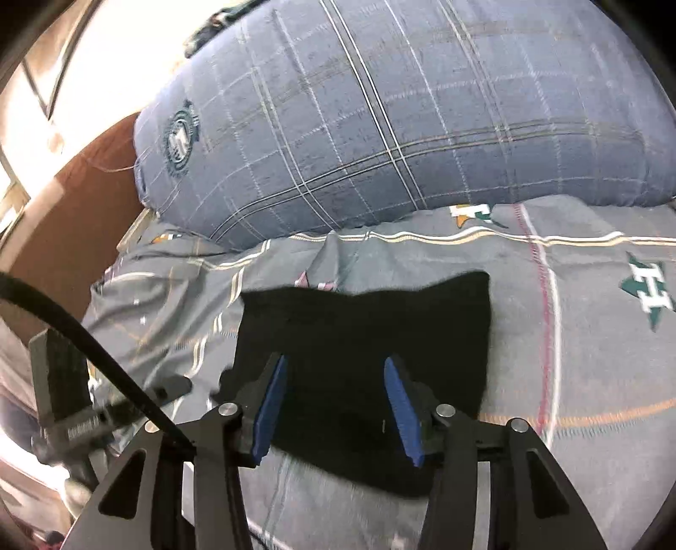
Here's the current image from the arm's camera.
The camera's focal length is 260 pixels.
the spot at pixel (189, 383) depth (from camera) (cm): 16.2
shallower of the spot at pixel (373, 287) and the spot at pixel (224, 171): spot at pixel (373, 287)
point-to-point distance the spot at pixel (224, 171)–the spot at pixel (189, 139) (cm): 12.1
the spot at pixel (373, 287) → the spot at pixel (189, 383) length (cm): 21.1
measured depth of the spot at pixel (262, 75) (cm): 29.3
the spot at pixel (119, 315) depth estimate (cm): 40.3
